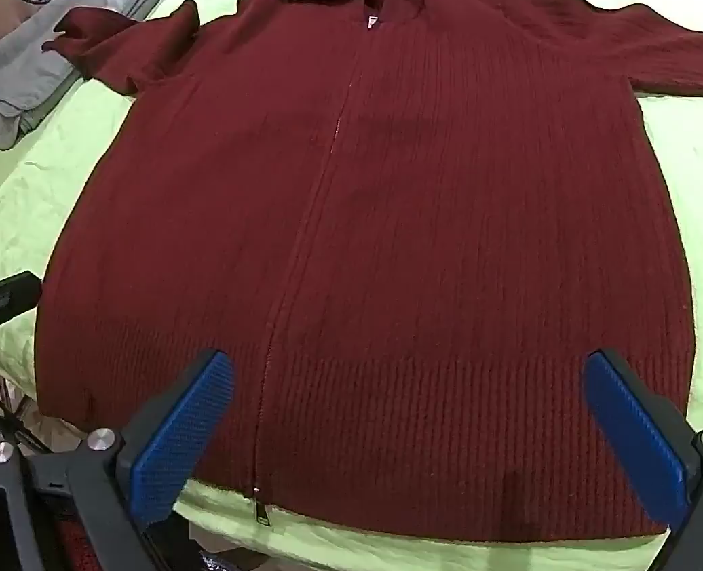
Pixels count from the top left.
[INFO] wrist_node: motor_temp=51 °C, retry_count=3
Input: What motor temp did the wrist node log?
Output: 51 °C
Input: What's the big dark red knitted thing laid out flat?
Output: A zip-up sweater
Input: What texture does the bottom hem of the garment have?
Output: Vertical ribbing
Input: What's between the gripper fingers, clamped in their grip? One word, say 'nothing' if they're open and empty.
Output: Nothing
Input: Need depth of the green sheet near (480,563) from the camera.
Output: about 15.4 cm
